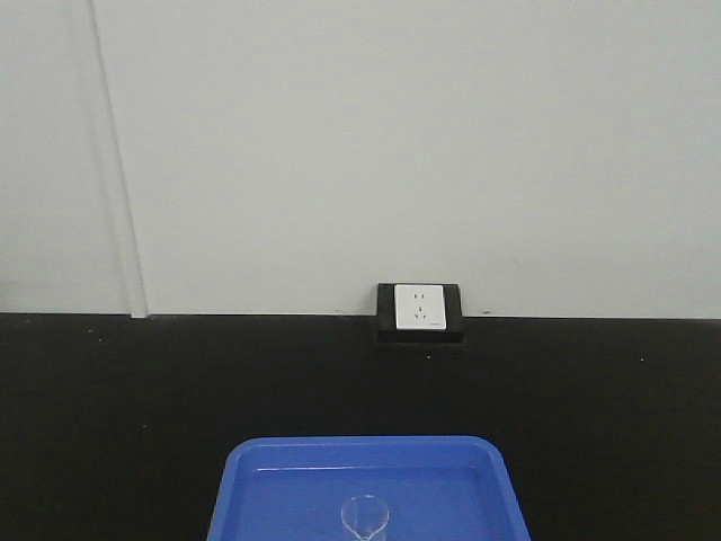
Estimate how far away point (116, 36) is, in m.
0.832
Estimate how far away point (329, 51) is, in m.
0.839
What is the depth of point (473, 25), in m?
0.827
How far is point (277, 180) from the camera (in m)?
0.922
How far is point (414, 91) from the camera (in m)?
0.861
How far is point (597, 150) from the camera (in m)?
0.903
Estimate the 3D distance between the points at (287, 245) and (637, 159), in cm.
59.7
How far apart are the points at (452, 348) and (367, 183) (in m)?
0.313
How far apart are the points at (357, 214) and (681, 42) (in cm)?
55.2
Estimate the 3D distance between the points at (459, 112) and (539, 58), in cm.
14.1
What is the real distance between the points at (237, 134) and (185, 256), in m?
0.242
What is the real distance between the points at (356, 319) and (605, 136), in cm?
52.1
